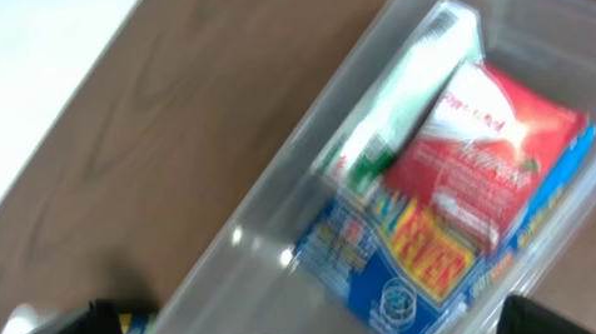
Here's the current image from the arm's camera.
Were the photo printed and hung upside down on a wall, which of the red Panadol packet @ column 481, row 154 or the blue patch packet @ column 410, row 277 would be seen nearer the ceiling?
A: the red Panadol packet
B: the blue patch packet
B: the blue patch packet

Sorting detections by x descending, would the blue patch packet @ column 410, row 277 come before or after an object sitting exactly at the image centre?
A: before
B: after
A: before

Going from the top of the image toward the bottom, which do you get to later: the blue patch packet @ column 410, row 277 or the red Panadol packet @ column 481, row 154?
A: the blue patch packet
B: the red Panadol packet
A: the blue patch packet

